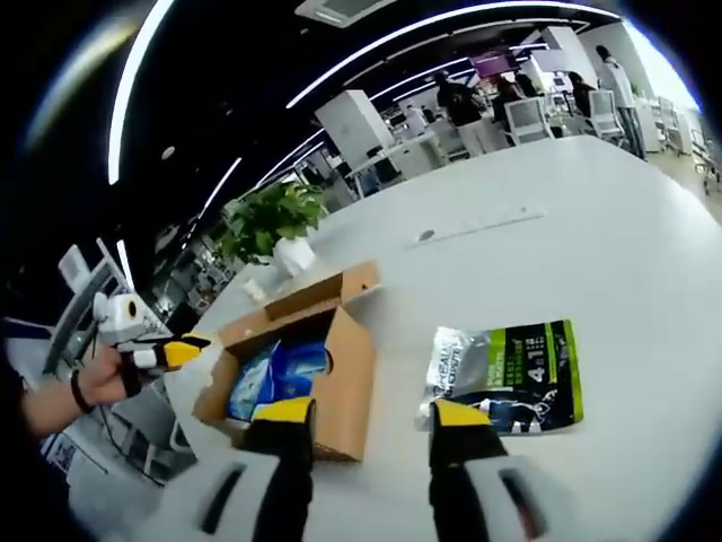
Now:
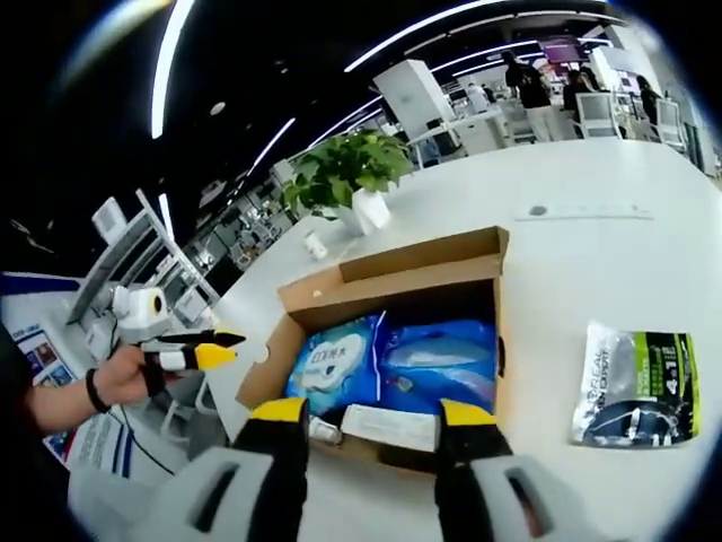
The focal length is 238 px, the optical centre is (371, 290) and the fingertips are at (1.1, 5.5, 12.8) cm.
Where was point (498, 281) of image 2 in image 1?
[337, 310]
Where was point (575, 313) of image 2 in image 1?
[434, 322]
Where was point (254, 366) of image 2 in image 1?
[203, 389]
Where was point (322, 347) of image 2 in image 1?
[249, 371]
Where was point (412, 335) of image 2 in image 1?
[298, 355]
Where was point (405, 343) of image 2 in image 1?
[294, 361]
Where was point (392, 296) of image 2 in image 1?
[280, 328]
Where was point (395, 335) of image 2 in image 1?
[288, 356]
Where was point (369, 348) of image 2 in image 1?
[269, 366]
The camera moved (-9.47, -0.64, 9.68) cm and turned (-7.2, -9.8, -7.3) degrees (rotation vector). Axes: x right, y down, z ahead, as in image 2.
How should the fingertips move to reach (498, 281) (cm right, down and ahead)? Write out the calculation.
Match in image 1: (337, 310)
Lens distortion: too large to triangulate
Depth ≈ 17.0 cm
Right of the camera ≈ 10.0 cm
Down from the camera ≈ -0.7 cm
From the fingertips = (right, down, depth) - fingertips = (10.0, -0.7, 17.0) - (1.1, 5.5, 12.8) = (8.9, -6.2, 4.2) cm
Between the fingers? no
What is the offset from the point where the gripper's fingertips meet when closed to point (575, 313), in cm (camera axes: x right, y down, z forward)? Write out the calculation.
Match in image 1: (434, 322)
Lens distortion: too large to triangulate
Depth ≈ 18.8 cm
Right of the camera ≈ 22.3 cm
Down from the camera ≈ 2.4 cm
From the fingertips = (right, down, depth) - fingertips = (22.3, 2.4, 18.8) - (1.1, 5.5, 12.8) = (21.2, -3.1, 6.0) cm
Between the fingers? no
